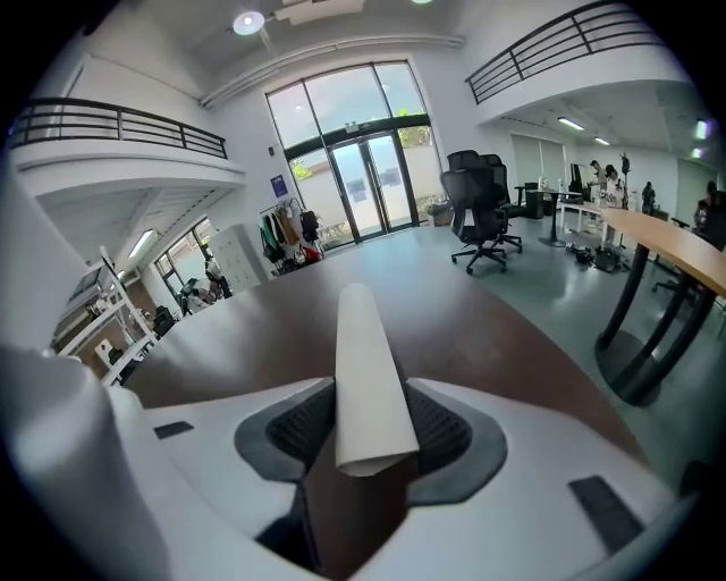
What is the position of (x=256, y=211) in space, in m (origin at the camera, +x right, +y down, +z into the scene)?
(-2.506, -1.909, 3.281)

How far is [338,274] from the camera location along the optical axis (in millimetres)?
454

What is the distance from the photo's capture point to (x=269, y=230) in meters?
3.15

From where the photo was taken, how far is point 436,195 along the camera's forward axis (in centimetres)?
376.7

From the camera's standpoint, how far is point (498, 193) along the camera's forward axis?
1684 mm

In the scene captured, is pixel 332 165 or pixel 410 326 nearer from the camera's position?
pixel 410 326

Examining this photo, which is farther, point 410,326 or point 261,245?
point 261,245

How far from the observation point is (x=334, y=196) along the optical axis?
3.64 meters

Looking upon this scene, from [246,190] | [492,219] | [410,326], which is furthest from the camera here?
[246,190]

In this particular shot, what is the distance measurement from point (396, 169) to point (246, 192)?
3.50m

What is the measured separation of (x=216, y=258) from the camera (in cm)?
318.2

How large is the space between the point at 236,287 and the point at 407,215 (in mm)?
4636

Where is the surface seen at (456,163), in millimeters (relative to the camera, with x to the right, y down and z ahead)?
(765, -1113, 1136)

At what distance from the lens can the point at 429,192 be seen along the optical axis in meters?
3.73

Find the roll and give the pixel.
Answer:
[364,352]

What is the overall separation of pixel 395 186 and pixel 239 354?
14.570 ft

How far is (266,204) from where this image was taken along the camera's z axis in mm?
3248

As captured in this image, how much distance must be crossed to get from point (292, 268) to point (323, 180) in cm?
217.0
